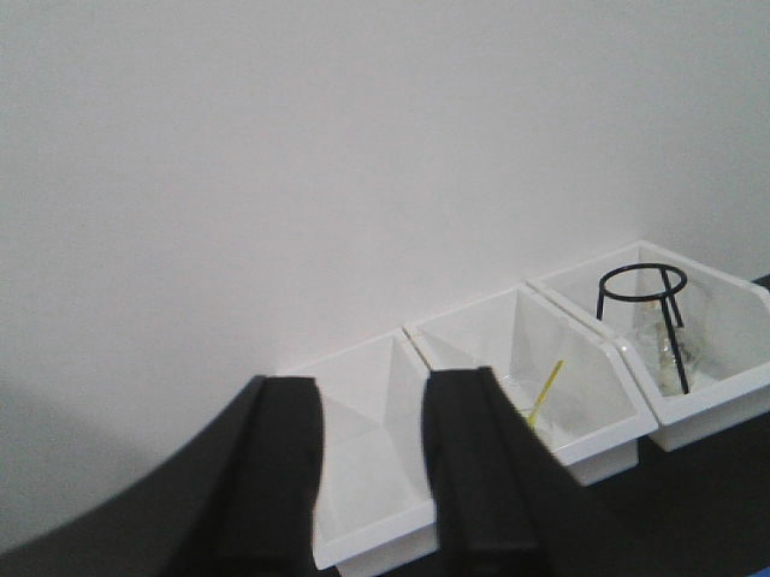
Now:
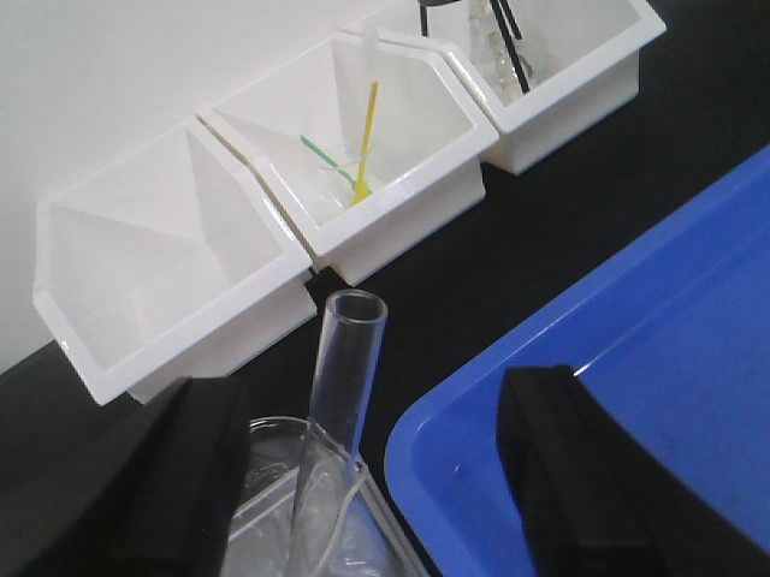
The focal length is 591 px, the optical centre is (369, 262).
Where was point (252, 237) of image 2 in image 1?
hidden
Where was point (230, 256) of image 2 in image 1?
[406, 449]
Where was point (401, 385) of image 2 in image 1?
out of view
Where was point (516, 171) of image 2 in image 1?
[668, 448]
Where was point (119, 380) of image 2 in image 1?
[333, 555]
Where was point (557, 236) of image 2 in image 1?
[697, 528]
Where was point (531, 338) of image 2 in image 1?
out of view
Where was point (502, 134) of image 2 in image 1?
[660, 425]
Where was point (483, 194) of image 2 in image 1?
[635, 463]
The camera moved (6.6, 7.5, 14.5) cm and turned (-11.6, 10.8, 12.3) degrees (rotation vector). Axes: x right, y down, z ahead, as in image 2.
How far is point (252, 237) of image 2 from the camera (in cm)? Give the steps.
Match in image 1: hidden, so can't triangulate
Estimated depth ~ 43.8 cm
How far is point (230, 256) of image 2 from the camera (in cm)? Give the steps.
Match in image 1: (406, 449)
Lens distortion: small
With the camera's turn undone = (406, 449) rotated by (11.6, -10.8, -12.3) degrees = (320, 324)
Shift in x = 320 - 230 = 90 px
Pixels from centre = 320 - 369 = -49 px
Depth = (focal length * move right - pixels from centre * move ahead) / shift = (591 * 6.6 - (-49) * 14.5) / 90 = (3900.6 - (-710.5)) / 90 = 4611.1 / 90 = 51.2 cm
